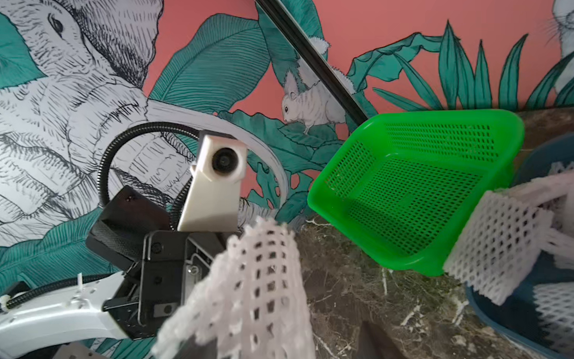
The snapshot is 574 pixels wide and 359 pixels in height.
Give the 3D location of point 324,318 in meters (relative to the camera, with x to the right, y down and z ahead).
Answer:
(0.072, 0.249, 0.497)

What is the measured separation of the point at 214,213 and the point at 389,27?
1.786ft

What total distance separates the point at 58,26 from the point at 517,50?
33.56 inches

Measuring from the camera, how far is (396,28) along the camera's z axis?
547mm

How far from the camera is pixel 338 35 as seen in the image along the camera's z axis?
0.668 m

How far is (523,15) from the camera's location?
15.54 inches

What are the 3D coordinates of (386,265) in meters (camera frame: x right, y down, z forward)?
(0.136, 0.111, 0.360)

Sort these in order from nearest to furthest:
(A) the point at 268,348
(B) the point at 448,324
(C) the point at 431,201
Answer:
(A) the point at 268,348 → (B) the point at 448,324 → (C) the point at 431,201

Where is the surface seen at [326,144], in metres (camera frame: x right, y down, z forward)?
(0.123, -0.100, 0.836)

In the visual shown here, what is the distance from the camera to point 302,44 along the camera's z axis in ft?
2.457

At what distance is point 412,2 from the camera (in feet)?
1.612

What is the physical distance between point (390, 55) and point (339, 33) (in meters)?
0.138

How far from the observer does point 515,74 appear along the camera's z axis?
458 millimetres

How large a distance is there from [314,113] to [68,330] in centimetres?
70.9

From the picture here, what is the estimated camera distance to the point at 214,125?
2.292ft

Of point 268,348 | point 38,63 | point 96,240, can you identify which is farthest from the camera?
point 38,63

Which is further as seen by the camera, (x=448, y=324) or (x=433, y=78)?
(x=433, y=78)

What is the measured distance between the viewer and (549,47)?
1.312 feet

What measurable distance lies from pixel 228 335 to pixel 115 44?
70.2 centimetres

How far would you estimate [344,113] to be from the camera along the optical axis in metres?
0.848

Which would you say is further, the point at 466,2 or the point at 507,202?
the point at 466,2

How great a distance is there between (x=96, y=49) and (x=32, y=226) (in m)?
0.395

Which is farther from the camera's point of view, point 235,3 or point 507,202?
point 235,3
